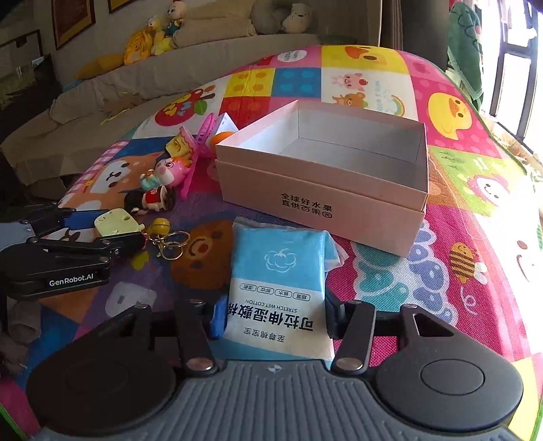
<question>Which sits in front relative to the camera, pixel (360, 26) or pixel (412, 148)? Answer in a sentence.</question>
<answer>Of pixel (360, 26) and pixel (412, 148), the one in front from the camera's view is pixel (412, 148).</answer>
<question>Camera-to-pixel (311, 287) range? Answer in a sentence.</question>
<answer>Pixel (311, 287) appears at a camera distance of 12.0 cm.</answer>
<question>What's the distance from my viewpoint to pixel (308, 243)? Answer in a sentence.</question>
<answer>Pixel (308, 243) appears at a camera distance of 13.3 cm.</answer>
<question>Estimate the distance between the camera and pixel (70, 119). Answer in a sentence.</question>
<answer>The camera depth at pixel (70, 119) is 146.3 cm.</answer>
<question>What depth would a depth sensor at the camera report for pixel (253, 112)? Answer in a sentence.</question>
<answer>Pixel (253, 112) lies at roughly 45.8 cm from the camera.</answer>
<question>Could you work out the distance between pixel (447, 111) and pixel (311, 287)? Answer in a sentence.</question>
<answer>Going straight from pixel (447, 111) to pixel (311, 287) covers 54.1 cm.</answer>
